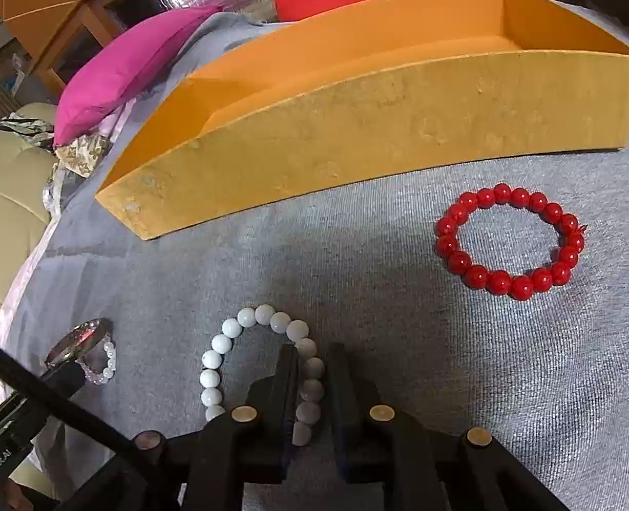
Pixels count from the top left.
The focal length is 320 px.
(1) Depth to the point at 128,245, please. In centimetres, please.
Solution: 25.6 cm
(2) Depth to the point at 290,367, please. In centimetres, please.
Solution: 10.1 cm
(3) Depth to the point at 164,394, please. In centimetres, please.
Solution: 14.6 cm
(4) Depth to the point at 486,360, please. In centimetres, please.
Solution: 9.6 cm
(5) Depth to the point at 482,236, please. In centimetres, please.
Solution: 12.3 cm
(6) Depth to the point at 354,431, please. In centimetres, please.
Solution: 7.1 cm
